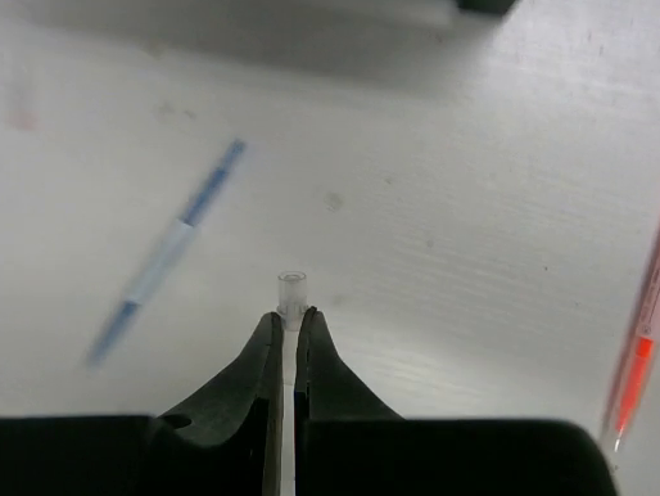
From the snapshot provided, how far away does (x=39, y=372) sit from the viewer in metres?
0.263

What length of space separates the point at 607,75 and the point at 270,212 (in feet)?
0.507

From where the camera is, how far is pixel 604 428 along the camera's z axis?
0.762 ft

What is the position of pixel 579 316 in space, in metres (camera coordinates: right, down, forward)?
(0.111, 0.031, 0.227)

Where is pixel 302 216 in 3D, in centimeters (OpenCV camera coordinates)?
(-1.3, -1.4, 23.5)

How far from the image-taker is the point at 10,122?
0.806 ft

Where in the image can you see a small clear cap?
(290, 291)

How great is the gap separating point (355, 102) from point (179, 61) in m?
0.083

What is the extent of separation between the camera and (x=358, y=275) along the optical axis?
0.774ft

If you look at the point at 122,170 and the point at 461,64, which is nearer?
the point at 461,64

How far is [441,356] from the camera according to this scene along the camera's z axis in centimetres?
23.7

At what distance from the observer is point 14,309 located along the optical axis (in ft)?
0.852

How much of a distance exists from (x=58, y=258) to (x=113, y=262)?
3.1 centimetres

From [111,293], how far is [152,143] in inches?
3.09

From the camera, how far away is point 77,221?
0.816ft

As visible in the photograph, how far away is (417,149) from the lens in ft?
0.738

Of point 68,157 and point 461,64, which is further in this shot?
point 68,157

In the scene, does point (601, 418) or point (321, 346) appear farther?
point (601, 418)
